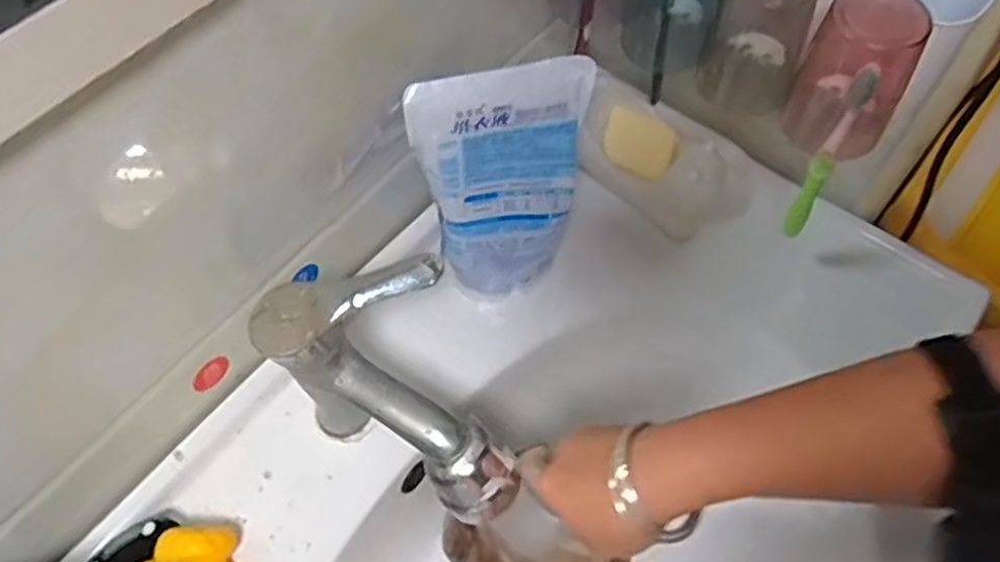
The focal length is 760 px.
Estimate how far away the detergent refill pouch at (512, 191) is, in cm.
55.8
